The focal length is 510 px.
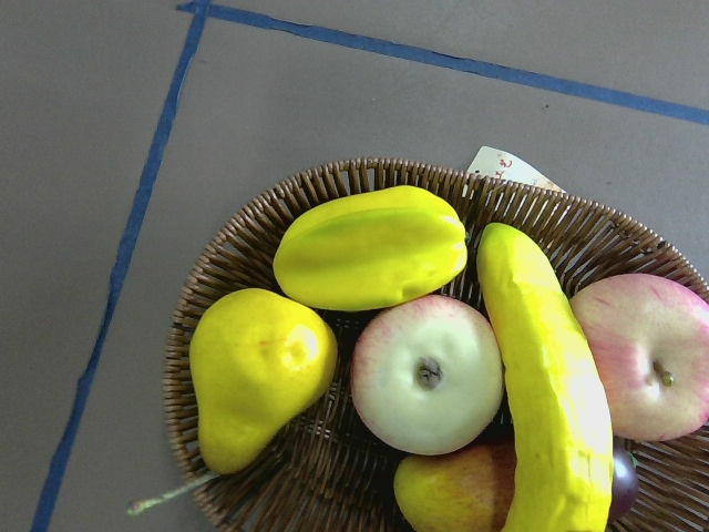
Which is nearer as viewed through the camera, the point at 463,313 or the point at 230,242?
the point at 463,313

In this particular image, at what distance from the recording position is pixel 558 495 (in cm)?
20.5

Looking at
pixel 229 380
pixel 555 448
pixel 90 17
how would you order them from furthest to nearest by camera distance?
pixel 90 17 > pixel 229 380 > pixel 555 448

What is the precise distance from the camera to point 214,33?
0.347 m

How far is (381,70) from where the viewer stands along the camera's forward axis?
0.345 meters

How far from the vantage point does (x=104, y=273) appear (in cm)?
32.3

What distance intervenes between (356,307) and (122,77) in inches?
9.11

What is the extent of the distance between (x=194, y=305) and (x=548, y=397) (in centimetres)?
18.7

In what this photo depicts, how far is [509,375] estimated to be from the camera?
238 mm

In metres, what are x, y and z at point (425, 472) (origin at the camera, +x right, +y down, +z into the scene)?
(0.035, 0.103, 0.254)

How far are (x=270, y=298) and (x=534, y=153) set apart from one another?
0.203m

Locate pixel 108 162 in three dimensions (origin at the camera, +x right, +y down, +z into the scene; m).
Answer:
(-0.162, -0.067, 0.334)

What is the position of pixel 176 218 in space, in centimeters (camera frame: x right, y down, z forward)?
(-11.5, -2.9, 32.8)

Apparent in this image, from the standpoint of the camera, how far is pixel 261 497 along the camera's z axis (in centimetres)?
27.5

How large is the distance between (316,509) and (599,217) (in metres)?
0.228

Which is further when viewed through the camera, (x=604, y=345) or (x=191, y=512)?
(x=191, y=512)

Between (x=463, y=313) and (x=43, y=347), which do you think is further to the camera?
(x=43, y=347)

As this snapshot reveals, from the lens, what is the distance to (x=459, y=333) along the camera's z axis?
9.52 inches

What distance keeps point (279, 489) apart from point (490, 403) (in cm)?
12.9

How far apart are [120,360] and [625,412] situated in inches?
11.08

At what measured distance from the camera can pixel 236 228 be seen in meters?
0.284

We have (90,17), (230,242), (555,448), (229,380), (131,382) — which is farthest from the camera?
(90,17)

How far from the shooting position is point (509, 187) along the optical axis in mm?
285
